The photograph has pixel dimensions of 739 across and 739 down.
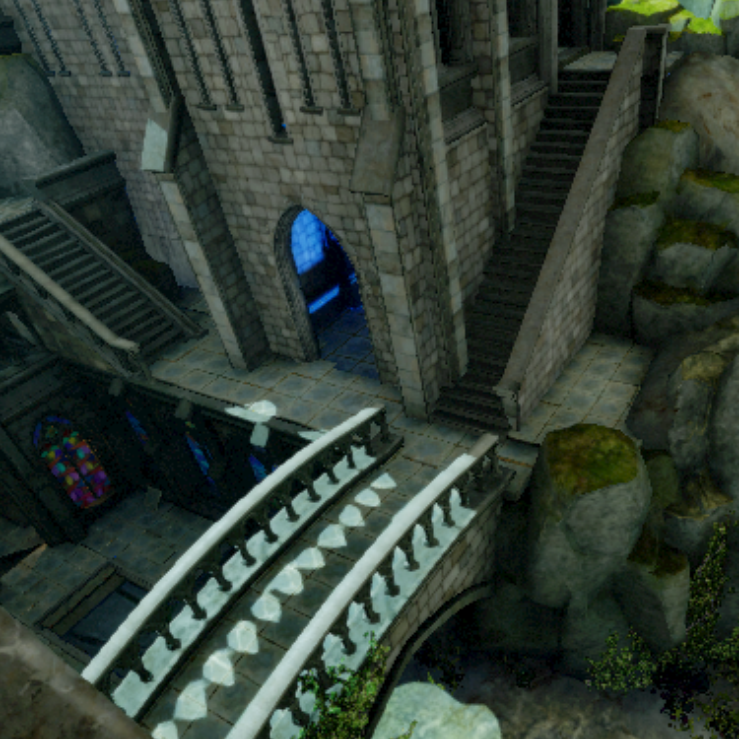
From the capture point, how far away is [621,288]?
17.7 m

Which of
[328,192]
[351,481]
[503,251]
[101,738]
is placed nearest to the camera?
[101,738]

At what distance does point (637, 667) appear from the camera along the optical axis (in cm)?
1477

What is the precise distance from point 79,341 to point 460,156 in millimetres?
13808

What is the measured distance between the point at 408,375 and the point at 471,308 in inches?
106

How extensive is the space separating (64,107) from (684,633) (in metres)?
27.3

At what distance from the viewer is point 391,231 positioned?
46.4ft

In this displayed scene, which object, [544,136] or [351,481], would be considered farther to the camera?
[544,136]

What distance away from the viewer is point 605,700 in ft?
49.2

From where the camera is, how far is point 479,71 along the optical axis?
15.6m

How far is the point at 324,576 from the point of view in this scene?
40.6ft

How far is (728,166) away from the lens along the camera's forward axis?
1716 centimetres

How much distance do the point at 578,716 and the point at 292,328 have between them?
13666mm

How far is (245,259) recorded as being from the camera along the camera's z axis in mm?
19413

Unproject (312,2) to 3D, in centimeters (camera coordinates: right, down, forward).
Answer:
(-96, -697, 1380)

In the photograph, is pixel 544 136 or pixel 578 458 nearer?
pixel 578 458

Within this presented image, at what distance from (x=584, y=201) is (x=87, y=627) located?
20320 mm

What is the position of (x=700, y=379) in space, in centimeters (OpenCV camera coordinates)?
(771, 22, 1385)

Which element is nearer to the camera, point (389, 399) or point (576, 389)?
point (576, 389)

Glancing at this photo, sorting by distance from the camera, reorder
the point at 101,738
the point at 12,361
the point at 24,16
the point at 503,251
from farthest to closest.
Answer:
the point at 24,16, the point at 12,361, the point at 503,251, the point at 101,738

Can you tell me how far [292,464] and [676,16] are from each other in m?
17.6

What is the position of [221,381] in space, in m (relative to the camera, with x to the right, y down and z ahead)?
(-4.41, 0.51, 20.46)

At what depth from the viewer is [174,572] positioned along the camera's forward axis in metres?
11.4
